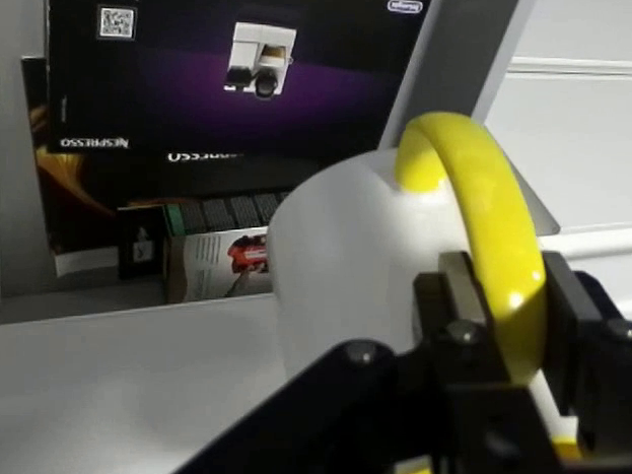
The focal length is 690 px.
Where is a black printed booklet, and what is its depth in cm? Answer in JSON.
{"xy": [235, 23], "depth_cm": 38.3}
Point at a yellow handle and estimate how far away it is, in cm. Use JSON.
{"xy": [447, 150], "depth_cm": 17.3}
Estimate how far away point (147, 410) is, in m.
0.272
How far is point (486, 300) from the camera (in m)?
0.148
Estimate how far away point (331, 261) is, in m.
0.197
